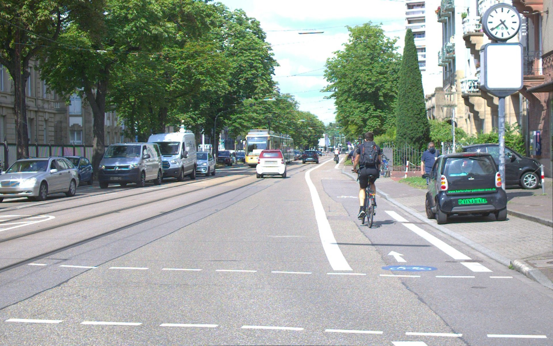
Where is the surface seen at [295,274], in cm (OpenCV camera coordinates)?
(25, 129, 1229)

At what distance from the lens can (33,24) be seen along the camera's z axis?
1593 inches

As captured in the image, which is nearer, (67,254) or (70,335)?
(70,335)

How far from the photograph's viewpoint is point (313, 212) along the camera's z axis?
2427 cm

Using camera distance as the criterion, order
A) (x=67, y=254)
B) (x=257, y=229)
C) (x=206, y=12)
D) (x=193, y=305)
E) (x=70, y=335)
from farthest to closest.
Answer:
(x=206, y=12) > (x=257, y=229) > (x=67, y=254) > (x=193, y=305) > (x=70, y=335)

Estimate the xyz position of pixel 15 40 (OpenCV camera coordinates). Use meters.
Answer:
(-11.24, -5.56, 42.75)

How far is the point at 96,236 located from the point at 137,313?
7.91 m

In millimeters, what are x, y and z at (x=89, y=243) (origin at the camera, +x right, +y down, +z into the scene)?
(-2947, 1164, 15701)

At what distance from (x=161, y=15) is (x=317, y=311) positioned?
4134 centimetres

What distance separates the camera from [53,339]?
786 cm

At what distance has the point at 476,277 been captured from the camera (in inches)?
480

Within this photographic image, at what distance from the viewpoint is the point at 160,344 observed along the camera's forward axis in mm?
7703

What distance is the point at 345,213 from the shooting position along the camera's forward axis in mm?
24058

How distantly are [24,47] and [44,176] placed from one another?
12.7 meters

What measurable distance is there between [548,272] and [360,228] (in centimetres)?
765

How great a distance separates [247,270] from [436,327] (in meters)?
4.38

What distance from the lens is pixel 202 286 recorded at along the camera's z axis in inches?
433

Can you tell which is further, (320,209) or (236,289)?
(320,209)

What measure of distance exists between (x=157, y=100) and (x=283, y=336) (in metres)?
55.3

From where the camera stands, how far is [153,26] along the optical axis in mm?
48560

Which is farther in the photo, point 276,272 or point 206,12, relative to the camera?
point 206,12

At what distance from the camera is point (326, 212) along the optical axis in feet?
79.0

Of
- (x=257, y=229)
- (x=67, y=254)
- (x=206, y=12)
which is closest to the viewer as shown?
(x=67, y=254)
